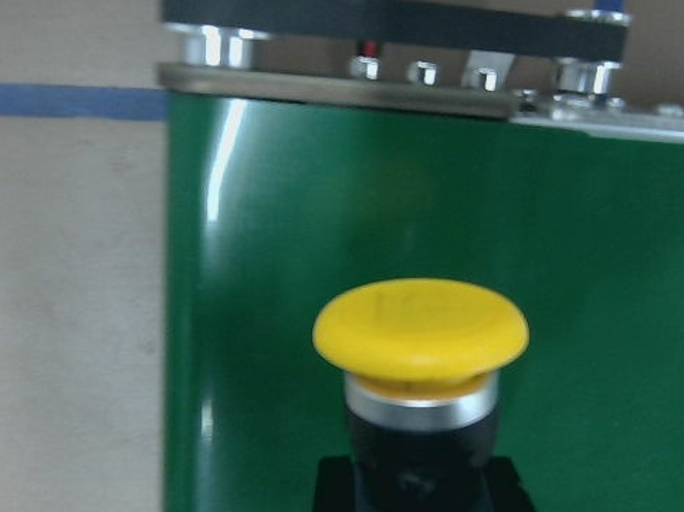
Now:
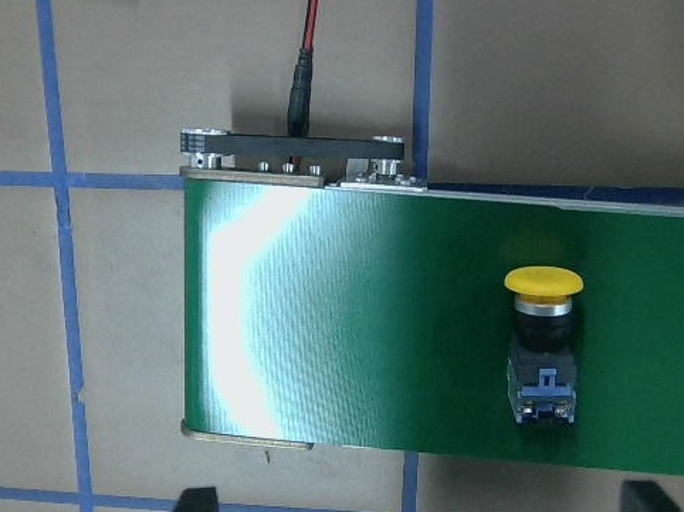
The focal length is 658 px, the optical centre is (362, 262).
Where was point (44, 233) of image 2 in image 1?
out of view
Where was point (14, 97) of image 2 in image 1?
out of view
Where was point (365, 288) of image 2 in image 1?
hidden
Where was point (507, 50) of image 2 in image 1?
out of view
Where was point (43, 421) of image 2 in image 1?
out of view
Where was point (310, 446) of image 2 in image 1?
out of view
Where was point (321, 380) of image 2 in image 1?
out of view
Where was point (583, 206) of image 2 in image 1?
out of view
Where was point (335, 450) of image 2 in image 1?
out of view
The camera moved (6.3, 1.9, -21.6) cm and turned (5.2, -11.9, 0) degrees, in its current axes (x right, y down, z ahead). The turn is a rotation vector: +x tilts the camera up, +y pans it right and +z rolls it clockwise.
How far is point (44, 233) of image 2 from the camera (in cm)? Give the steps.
Match in image 1: out of view, so can't triangulate
Estimated depth: about 44.6 cm
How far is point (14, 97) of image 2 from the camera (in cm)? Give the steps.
Match in image 1: out of view, so can't triangulate
Estimated depth: about 42.6 cm
